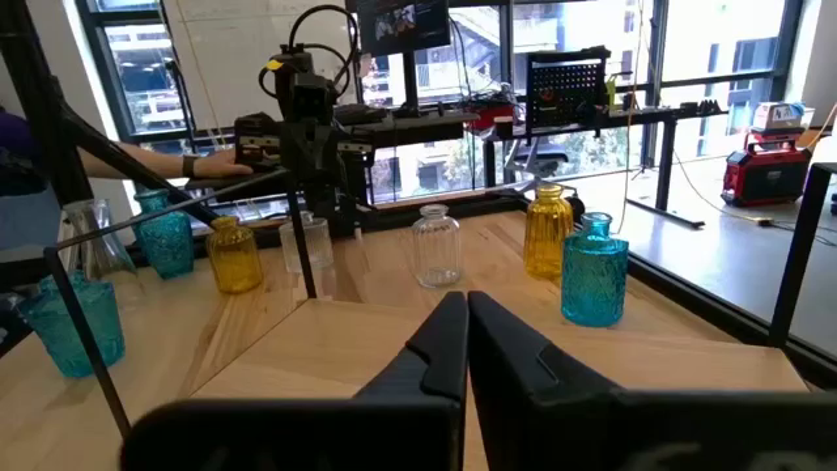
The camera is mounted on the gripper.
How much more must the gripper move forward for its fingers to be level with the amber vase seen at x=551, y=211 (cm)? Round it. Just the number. 41
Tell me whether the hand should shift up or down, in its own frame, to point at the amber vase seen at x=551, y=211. down
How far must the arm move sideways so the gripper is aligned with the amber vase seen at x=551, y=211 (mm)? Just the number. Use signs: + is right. 143
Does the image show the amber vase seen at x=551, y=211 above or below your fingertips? above
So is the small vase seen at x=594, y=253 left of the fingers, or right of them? right
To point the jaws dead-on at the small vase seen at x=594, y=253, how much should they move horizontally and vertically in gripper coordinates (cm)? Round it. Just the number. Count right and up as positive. [15, -11]
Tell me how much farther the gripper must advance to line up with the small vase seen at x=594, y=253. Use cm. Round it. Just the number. 29
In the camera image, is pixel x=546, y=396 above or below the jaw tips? below
